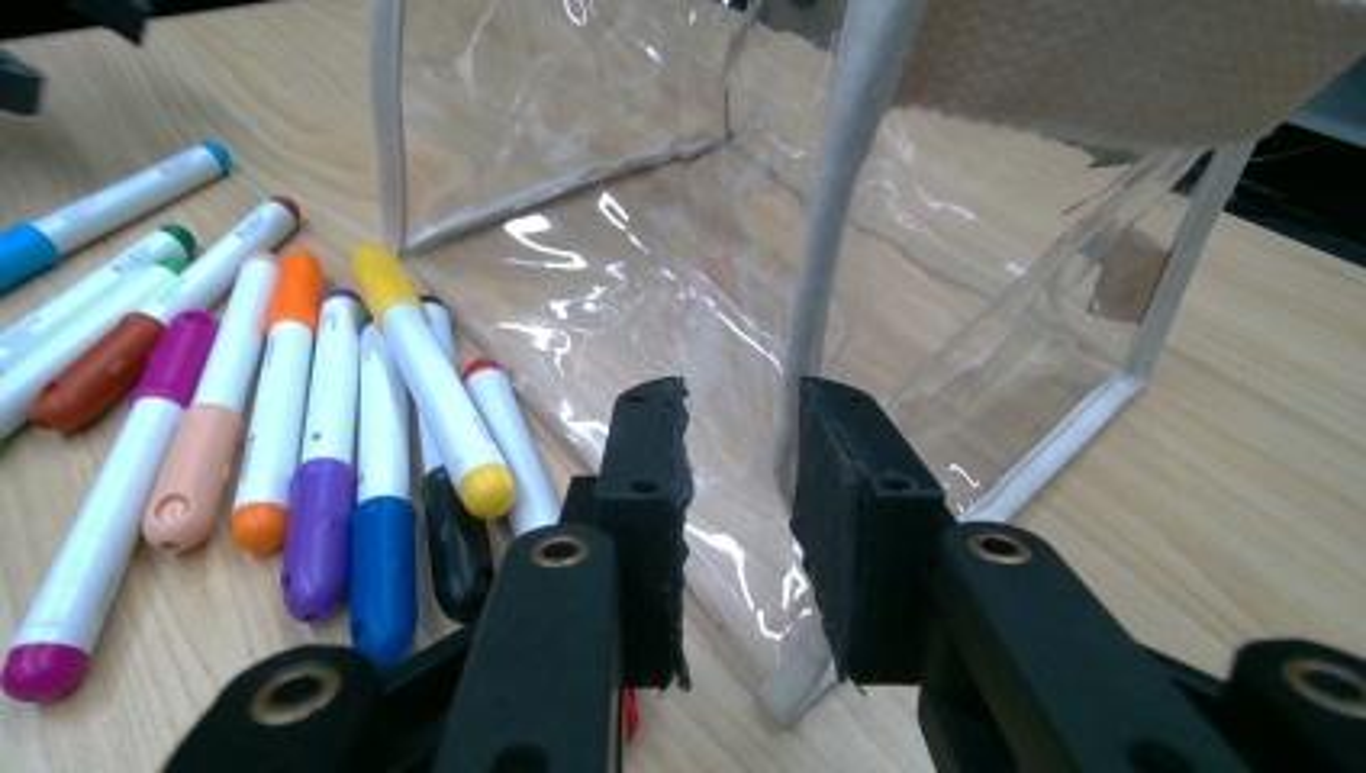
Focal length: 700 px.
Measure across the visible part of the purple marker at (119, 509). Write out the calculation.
Actual span ≈ 1.5 cm
Edges: (87, 496), (140, 518)
Apparent span = √((140 − 87)² + (518 − 496)²) = 57 px
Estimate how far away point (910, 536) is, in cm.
7.6
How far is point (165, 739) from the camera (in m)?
0.165
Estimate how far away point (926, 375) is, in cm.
27.0
